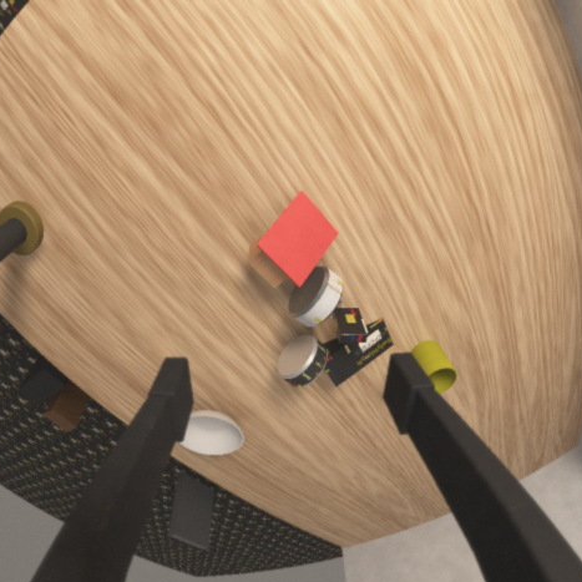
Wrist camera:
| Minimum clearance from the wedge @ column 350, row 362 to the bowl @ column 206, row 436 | 215 millimeters |
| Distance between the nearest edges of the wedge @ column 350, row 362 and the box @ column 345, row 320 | 26 millimeters |
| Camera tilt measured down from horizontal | 58 degrees |
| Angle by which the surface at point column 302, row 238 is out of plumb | 52 degrees |
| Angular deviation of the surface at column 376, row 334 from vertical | 70 degrees |
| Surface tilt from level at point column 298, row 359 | 89 degrees |
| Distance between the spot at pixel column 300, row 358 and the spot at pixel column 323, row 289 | 136 millimeters |
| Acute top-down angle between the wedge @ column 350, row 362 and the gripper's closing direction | 28 degrees |
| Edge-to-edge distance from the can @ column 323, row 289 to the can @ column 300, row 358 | 46 millimeters |
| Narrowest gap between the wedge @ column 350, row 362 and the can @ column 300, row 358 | 9 millimeters |
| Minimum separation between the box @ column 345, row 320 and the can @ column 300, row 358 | 33 millimeters |
